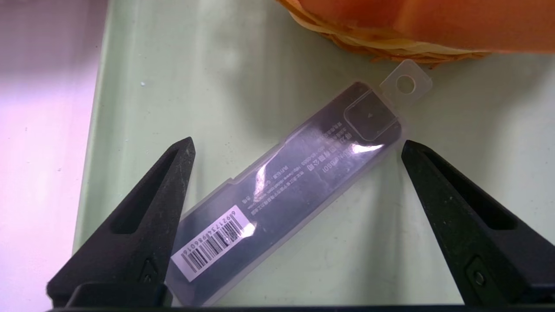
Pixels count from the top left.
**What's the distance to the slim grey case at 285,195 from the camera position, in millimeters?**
Roughly 120 millimeters

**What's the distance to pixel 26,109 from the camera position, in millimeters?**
Roughly 144 millimeters

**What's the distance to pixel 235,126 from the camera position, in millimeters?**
Roughly 140 millimeters

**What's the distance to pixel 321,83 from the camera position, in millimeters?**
Roughly 144 millimeters

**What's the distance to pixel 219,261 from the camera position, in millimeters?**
Roughly 115 millimeters

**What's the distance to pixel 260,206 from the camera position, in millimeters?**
Roughly 119 millimeters

